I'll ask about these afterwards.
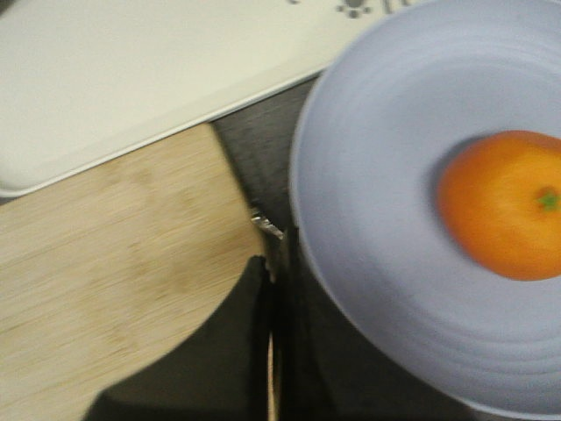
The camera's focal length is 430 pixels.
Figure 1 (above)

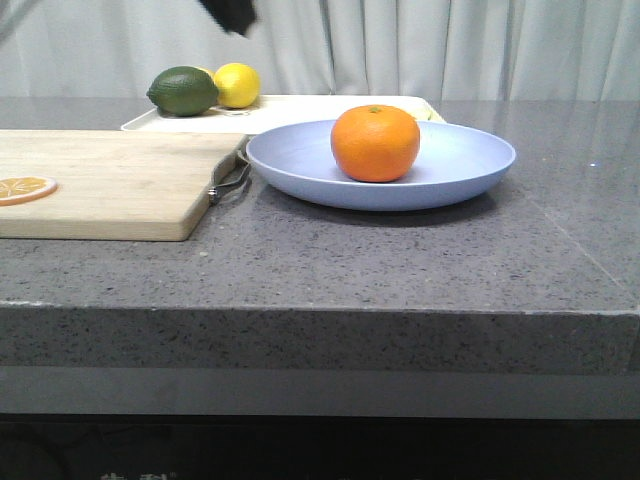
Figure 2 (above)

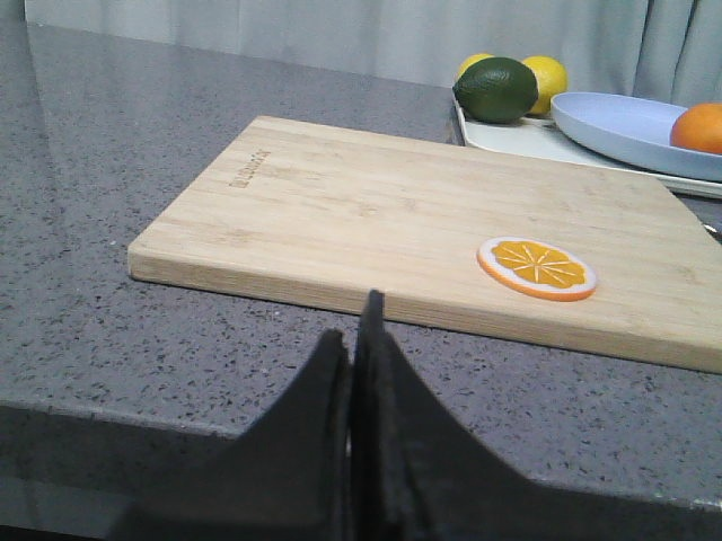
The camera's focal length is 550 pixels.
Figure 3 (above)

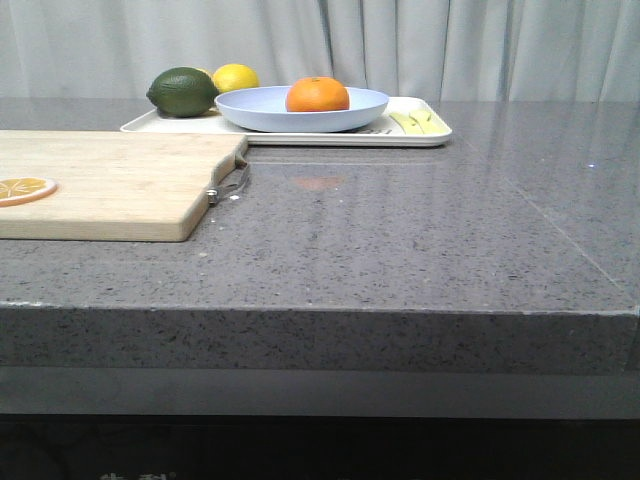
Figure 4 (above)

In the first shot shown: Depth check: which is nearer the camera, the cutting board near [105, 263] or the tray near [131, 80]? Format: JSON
{"result": "cutting board"}
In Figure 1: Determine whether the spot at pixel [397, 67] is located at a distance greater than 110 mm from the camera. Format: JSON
{"result": true}
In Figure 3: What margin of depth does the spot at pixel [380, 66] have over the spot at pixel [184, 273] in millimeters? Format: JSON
{"result_mm": 501}
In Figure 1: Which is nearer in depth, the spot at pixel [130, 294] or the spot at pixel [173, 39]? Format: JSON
{"result": "spot at pixel [130, 294]"}
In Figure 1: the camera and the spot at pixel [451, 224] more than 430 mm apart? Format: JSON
{"result": false}
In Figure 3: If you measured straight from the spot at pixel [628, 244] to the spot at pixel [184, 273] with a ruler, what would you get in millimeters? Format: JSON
{"result_mm": 251}
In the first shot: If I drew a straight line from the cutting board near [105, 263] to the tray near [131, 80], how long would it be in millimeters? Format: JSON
{"result_mm": 120}
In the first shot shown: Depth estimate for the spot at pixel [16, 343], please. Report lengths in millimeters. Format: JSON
{"result_mm": 240}
